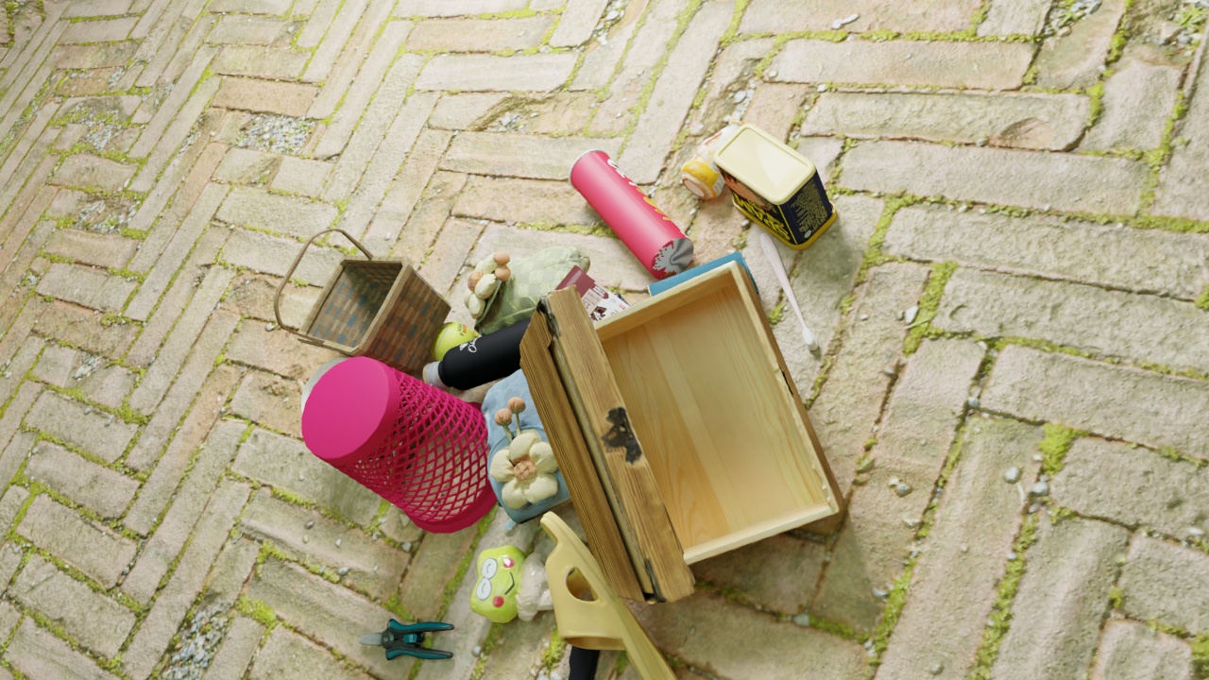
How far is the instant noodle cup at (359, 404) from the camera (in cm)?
121.8
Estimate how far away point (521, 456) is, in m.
0.994
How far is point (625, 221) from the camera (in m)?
1.143
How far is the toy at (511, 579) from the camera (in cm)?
102.9
